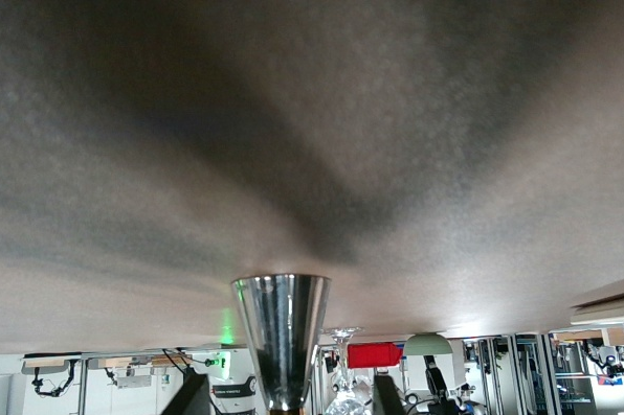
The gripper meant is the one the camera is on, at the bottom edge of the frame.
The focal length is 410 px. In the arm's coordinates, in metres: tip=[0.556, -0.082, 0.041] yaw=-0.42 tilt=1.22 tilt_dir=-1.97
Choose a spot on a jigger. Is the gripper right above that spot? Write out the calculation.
Jigger: at (279, 329)
Where the gripper would land: (283, 298)
Error right in the image ≈ -0.001 m
Error up in the image ≈ 0.022 m (as if seen from straight overhead; perspective puts the point's pixel below the landing spot)
Image right, in the arm's axes = (cos(yaw), sin(yaw)) = (cos(-0.42), sin(-0.42)) = (0.913, -0.408)
Image up, in the arm's axes = (-sin(yaw), cos(yaw)) = (0.408, 0.913)
Move = error right × image right + error up × image up = -0.001 × (0.913, -0.408) + 0.022 × (0.408, 0.913) = (0.008, 0.020) m
Target = tip + move = (0.556, -0.082) + (0.008, 0.020) = (0.564, -0.062) m
Distance to move = √(0.008² + 0.020²) = 0.022 m
Lined up (within 0.02 m)? 0.022 ≥ 0.02, so no
